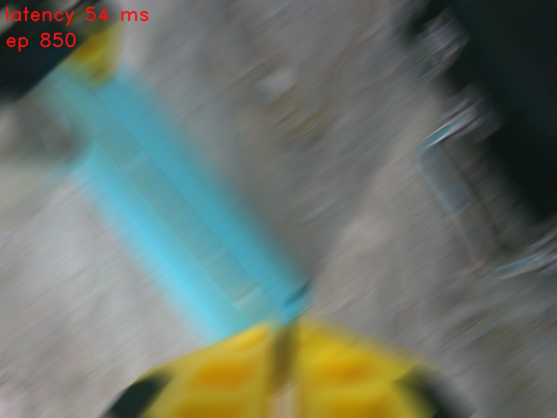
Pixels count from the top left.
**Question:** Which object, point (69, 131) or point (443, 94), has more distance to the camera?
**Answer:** Point (443, 94).

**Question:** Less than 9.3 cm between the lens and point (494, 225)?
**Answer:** No.

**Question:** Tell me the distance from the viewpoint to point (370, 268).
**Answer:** Approximately 23.3 cm.

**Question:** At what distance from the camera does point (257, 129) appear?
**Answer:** Approximately 25.8 cm.

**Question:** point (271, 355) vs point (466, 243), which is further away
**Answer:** Point (466, 243).

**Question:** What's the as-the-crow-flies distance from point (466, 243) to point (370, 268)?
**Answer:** Approximately 6.8 cm.

